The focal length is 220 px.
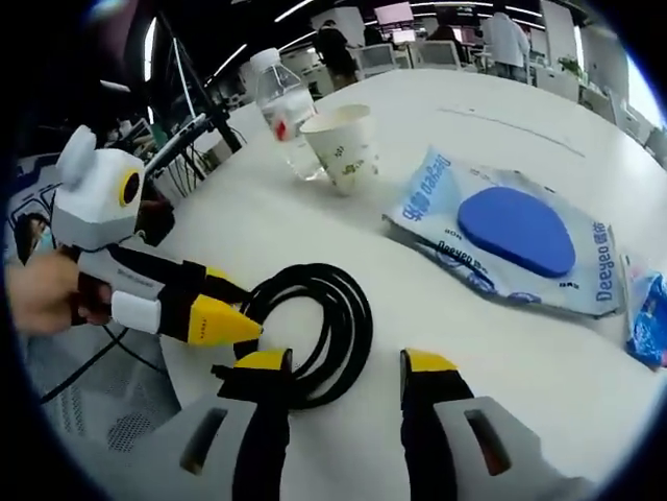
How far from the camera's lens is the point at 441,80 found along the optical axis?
473 mm

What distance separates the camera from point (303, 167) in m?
0.253

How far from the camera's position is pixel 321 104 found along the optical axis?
549 mm

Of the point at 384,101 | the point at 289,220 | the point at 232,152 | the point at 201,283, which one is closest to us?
the point at 201,283

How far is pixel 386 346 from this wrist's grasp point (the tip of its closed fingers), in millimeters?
16

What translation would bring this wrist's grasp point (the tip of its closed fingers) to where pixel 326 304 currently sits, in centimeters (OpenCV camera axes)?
(-2.2, -2.1, 2.4)

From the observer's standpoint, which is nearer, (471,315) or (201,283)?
(471,315)

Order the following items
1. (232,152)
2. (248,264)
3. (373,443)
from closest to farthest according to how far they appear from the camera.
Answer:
1. (373,443)
2. (248,264)
3. (232,152)

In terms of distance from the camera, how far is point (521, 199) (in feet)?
0.455

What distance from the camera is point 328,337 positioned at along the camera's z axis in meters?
0.142

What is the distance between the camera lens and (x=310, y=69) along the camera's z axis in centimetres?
315.2

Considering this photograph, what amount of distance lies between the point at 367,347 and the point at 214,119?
27.14 inches

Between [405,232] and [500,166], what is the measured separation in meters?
0.152

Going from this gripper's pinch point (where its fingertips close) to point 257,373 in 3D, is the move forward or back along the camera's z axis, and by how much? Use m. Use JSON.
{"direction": "back", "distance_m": 0.049}

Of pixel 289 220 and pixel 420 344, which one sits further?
pixel 289 220

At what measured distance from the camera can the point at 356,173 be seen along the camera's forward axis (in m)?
0.196

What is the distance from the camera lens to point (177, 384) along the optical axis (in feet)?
0.480

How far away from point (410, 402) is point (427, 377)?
13mm

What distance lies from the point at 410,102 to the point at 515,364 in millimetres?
484

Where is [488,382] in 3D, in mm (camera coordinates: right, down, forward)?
(85, 74, 92)

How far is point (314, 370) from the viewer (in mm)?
129

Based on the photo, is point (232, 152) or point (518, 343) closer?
point (518, 343)

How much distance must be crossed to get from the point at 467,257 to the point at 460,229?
0.092 ft

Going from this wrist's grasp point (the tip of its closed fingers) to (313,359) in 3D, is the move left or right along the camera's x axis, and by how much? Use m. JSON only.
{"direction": "left", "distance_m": 0.030}

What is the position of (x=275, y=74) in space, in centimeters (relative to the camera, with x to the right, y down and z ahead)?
(-7.1, -19.2, 16.8)

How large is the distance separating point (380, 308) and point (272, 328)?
84mm

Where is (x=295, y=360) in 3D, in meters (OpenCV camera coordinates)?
(-0.032, 0.073, 0.138)
